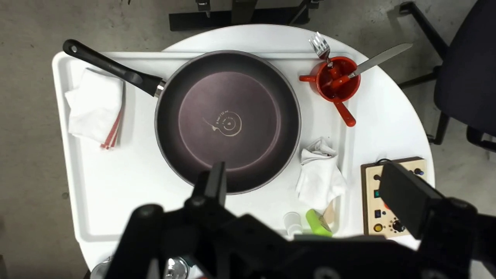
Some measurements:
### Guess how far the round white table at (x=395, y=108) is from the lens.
0.675 m.

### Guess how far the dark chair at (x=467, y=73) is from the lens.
0.931 m.

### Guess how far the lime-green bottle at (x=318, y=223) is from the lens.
0.656 m.

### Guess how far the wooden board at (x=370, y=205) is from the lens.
0.687 m.

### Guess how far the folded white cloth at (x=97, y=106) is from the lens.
0.582 m.

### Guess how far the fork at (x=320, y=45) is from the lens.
0.523 m.

